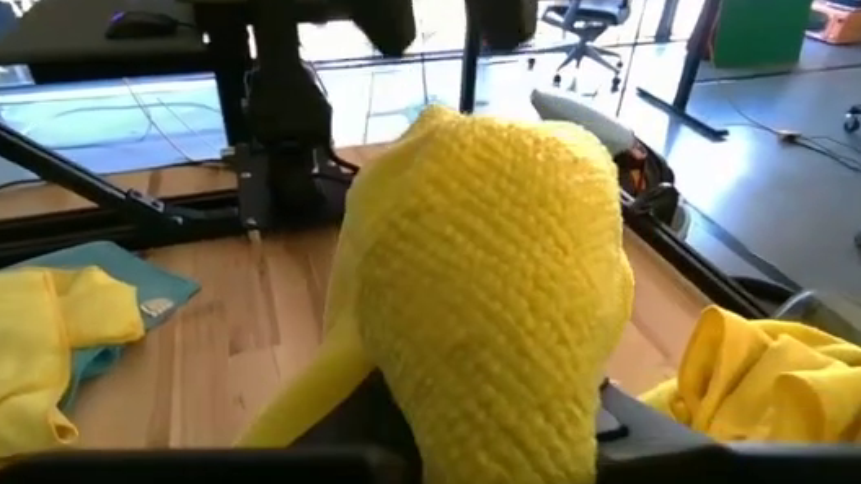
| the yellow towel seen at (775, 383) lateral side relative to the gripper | right |
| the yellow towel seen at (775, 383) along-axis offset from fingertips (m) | 0.141 |
